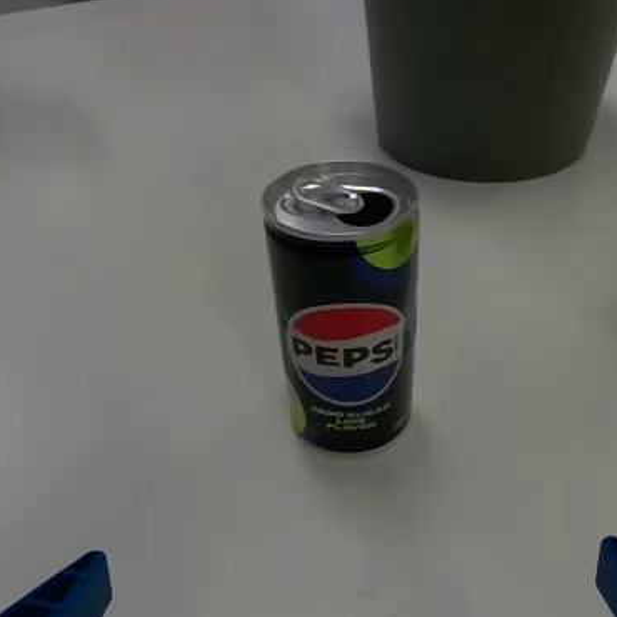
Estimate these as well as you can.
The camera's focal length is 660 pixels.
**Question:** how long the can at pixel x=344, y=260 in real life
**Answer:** 111 millimetres.

